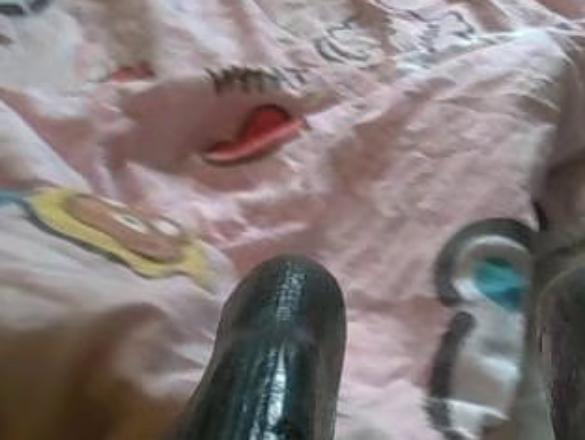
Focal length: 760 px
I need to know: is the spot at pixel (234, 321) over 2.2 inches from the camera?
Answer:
yep
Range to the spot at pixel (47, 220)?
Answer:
approximately 26.4 centimeters
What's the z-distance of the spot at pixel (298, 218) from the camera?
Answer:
approximately 38.4 centimeters
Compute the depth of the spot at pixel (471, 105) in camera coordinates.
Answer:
approximately 39.2 centimeters
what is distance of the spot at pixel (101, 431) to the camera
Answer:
approximately 22.2 centimeters
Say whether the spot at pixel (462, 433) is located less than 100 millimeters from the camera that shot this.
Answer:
nope
